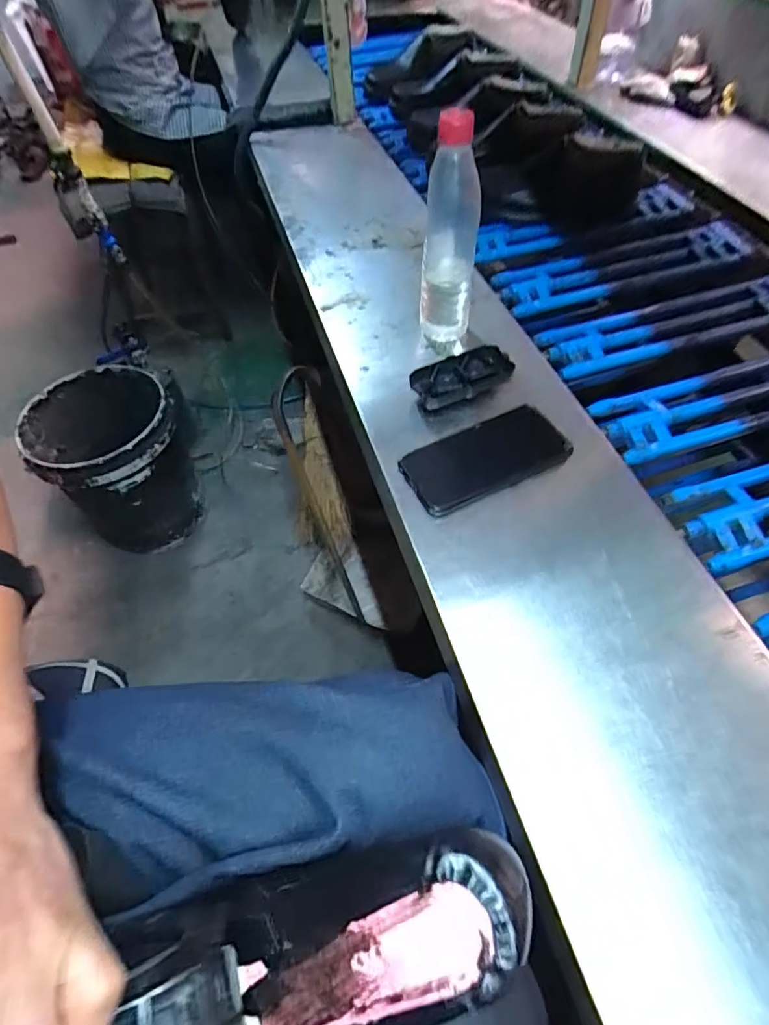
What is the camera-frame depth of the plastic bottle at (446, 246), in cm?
54.6
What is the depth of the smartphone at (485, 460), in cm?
51.9
